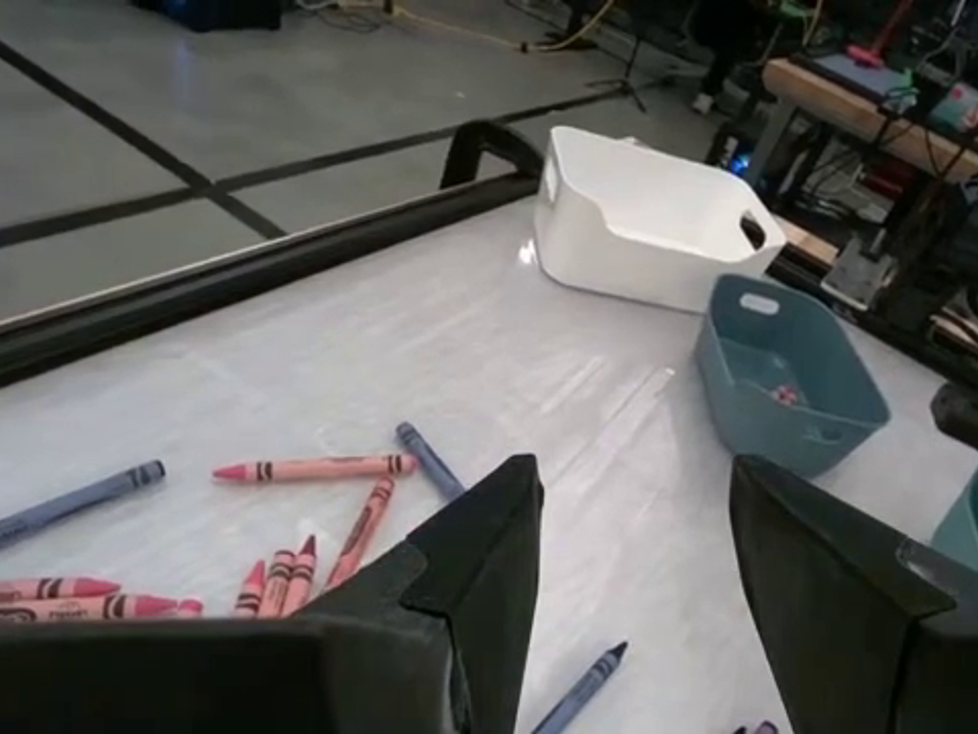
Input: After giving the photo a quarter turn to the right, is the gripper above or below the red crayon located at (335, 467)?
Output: Below
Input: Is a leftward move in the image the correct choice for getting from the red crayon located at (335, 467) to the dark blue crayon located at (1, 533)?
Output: Yes
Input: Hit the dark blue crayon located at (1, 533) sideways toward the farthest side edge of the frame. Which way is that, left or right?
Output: Right
